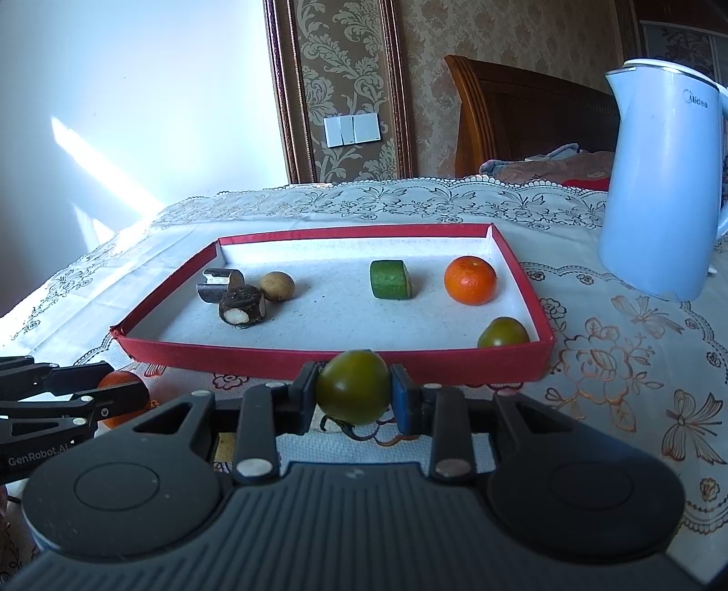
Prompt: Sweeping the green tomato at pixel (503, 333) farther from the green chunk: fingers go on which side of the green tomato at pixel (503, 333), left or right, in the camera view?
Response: left

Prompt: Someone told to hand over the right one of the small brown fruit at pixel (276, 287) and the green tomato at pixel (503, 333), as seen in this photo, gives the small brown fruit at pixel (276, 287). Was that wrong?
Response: yes

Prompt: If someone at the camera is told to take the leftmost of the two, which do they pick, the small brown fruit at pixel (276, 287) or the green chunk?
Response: the small brown fruit

